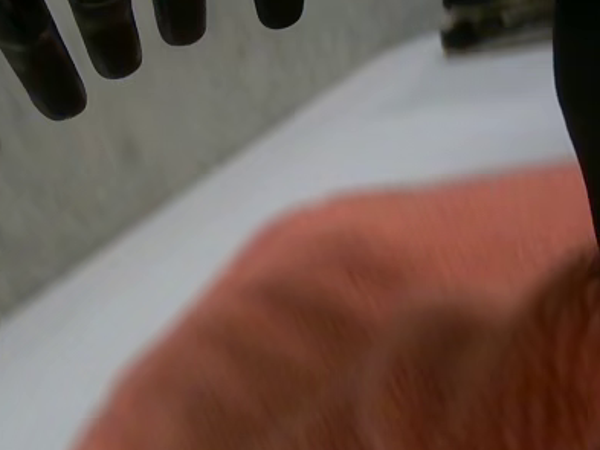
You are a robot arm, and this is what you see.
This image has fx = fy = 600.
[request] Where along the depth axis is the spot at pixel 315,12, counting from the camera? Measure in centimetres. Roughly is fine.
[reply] 84 cm, roughly.
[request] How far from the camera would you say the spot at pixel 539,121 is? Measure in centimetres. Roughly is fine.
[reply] 38 cm from the camera.
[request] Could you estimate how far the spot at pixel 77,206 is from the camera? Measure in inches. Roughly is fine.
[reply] Maybe 25 in.
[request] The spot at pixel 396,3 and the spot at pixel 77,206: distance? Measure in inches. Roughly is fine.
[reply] About 23 in.
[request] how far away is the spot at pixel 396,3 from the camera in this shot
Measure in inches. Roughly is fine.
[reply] About 37 in from the camera.
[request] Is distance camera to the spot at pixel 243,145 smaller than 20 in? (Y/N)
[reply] N
